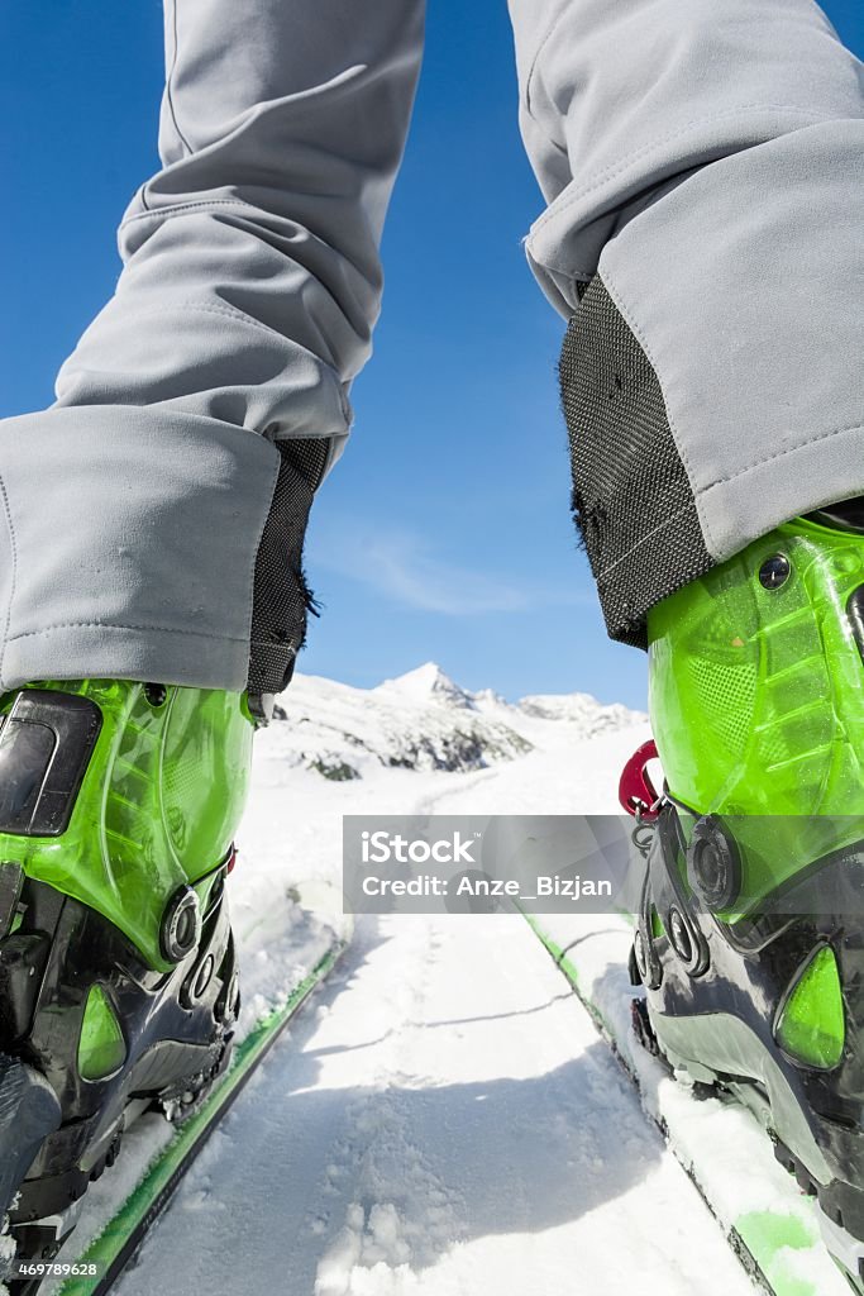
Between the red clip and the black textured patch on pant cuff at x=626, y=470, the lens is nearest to the black textured patch on pant cuff.
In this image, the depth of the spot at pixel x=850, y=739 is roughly 0.357 meters.
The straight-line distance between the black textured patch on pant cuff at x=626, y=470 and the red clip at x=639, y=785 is 0.188 meters.
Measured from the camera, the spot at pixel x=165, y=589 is 0.419 meters away.
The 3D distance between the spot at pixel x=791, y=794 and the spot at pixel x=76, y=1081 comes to 0.330 meters.
